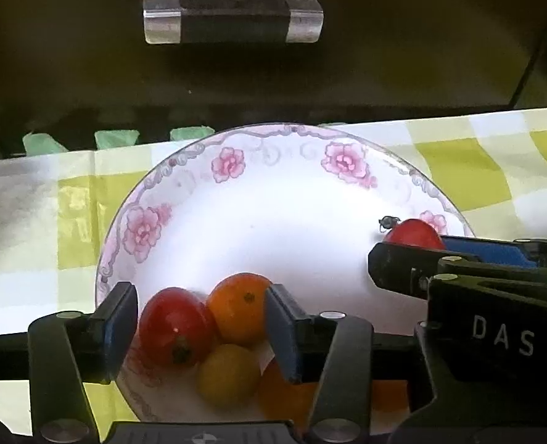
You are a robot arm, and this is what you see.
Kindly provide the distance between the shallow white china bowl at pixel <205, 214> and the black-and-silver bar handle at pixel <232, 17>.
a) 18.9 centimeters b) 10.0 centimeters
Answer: b)
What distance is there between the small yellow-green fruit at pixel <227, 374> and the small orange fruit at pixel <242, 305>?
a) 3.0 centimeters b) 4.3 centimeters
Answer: a)
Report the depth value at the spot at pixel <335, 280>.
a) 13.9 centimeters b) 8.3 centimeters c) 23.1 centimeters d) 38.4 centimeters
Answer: c)
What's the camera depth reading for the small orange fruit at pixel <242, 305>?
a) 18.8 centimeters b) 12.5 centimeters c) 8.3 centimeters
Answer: a)
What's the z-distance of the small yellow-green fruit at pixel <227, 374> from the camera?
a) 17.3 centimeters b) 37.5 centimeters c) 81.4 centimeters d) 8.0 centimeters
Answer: a)
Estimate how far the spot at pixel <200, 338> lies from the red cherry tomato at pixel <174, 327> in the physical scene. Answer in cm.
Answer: 1.1 centimeters
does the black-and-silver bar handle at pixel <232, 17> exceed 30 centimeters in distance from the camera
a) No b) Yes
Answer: a)
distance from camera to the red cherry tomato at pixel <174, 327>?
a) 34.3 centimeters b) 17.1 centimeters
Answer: b)
